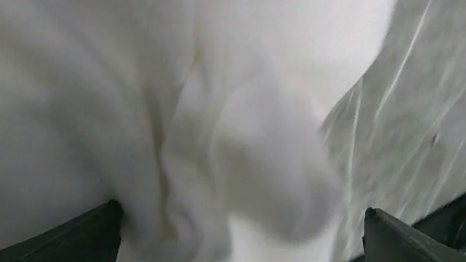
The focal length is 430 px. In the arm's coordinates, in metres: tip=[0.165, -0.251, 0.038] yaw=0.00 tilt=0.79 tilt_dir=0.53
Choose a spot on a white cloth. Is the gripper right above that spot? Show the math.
White cloth: at (105, 50)
Spot straight below the gripper: (193, 181)
Offset right in the image ≈ -0.025 m
Offset up in the image ≈ 0.055 m
Image right, in the arm's axes = (cos(yaw), sin(yaw)) = (cos(0.00), sin(0.00)) = (1.000, 0.000)
Image up, in the arm's axes = (-sin(yaw), cos(yaw)) = (0.000, 1.000)
Move = offset right × image right + offset up × image up = -0.025 × (1.000, 0.000) + 0.055 × (0.000, 1.000) = (-0.025, 0.055) m
Target = tip + move = (0.165, -0.251) + (-0.025, 0.055) = (0.140, -0.196) m
Length of the move = √((-0.025)² + 0.055²) = 0.060 m
Lined up (within 0.02 m)? 0.060 ≥ 0.02, so no
